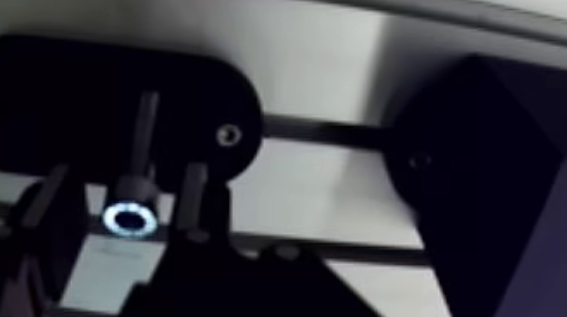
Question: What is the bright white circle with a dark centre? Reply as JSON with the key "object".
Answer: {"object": "glowing ring light"}

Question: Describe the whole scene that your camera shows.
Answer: Several black mechanical parts with rounded ends and angular edges sit in front of a pale, slightly shiny surface. Dark bars run across between them, and a small ring glows near the lower left. The picture is rather blurry and dim.

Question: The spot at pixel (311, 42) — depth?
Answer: About 21.0 cm from the camera.

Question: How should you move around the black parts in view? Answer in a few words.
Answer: Slowly, without bumping them.

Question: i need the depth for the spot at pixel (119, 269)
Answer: Estimated at 25.1 cm.

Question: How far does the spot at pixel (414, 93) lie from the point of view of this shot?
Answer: 22.3 cm.

